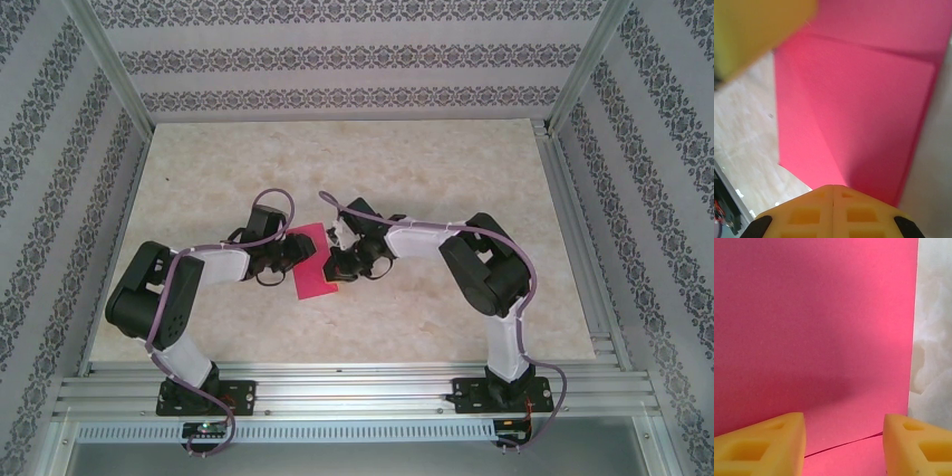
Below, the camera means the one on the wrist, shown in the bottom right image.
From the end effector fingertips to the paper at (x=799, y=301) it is 4.7 centimetres.
